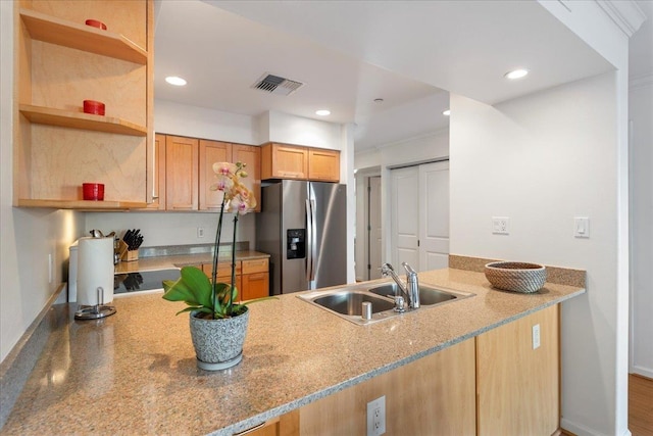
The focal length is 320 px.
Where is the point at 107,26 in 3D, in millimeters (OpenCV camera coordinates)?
(-784, -687, 1157)

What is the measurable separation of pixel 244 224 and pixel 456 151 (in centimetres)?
247

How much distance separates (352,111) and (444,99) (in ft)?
2.97

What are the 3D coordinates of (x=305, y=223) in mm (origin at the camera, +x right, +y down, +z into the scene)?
(-226, 55, 3486)

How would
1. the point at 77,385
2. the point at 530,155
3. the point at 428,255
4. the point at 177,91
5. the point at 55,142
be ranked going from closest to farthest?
the point at 77,385 < the point at 55,142 < the point at 530,155 < the point at 177,91 < the point at 428,255

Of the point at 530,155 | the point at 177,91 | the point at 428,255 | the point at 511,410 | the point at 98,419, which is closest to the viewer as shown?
the point at 98,419

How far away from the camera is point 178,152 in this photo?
322 cm

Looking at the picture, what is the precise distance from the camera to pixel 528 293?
1724 mm

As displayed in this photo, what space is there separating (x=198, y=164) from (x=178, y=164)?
19 centimetres

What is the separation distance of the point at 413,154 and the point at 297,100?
85.8 inches

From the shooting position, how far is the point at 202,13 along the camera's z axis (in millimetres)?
1740

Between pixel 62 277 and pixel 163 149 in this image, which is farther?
pixel 163 149

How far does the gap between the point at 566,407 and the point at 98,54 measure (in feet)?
9.58

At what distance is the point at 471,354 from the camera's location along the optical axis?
1.39m

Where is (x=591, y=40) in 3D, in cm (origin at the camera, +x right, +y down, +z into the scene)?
(123, -82, 150)

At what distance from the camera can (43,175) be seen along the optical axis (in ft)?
3.32

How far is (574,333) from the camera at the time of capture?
1.90 meters

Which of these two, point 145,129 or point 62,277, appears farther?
point 62,277

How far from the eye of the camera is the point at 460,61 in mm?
1642

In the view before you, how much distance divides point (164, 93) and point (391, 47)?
229 centimetres

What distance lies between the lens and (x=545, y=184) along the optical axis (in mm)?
2021

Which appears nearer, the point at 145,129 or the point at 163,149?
the point at 145,129

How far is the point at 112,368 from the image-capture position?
0.89m
